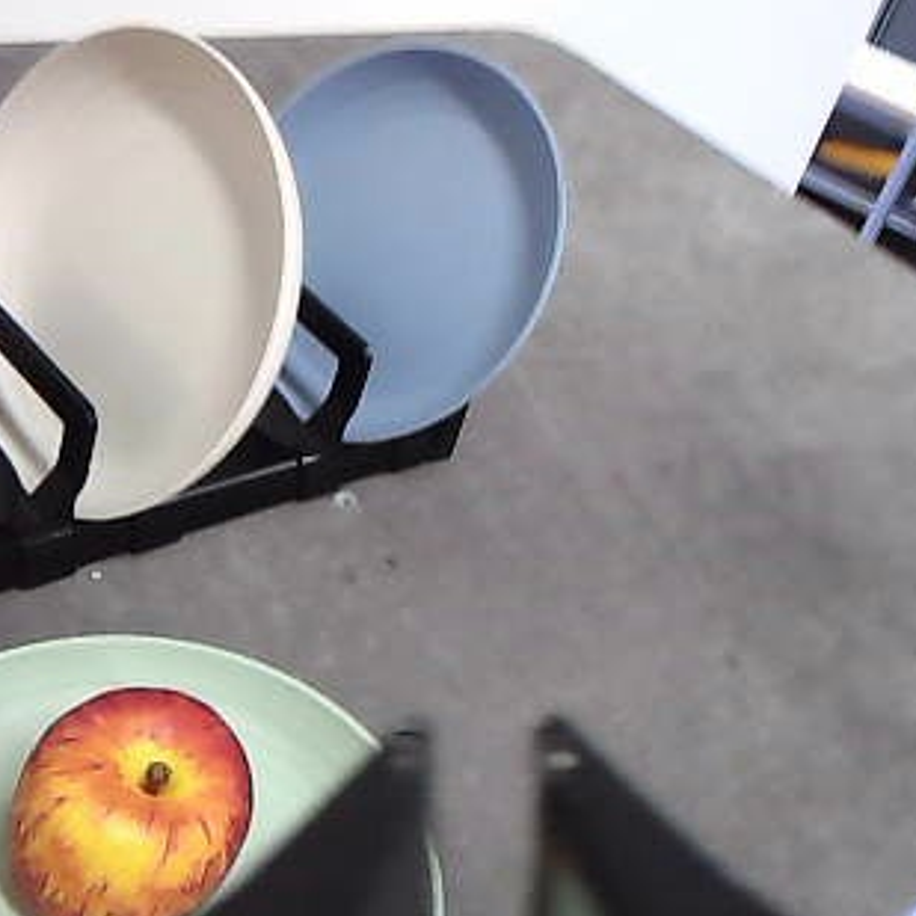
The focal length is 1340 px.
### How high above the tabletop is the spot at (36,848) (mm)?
50 millimeters.

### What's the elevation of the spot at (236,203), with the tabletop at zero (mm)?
142 millimeters.

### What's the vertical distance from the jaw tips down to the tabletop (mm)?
299 millimeters.

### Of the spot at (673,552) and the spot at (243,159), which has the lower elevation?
The spot at (673,552).

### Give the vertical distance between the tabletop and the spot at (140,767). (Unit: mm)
66 millimeters.

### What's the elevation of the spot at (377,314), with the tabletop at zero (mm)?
64 millimeters.

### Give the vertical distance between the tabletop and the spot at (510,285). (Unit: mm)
108 millimeters.

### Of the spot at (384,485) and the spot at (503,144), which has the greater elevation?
The spot at (503,144).

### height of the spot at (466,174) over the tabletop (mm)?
127 millimeters.

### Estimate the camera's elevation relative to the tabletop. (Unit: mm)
398 millimeters.

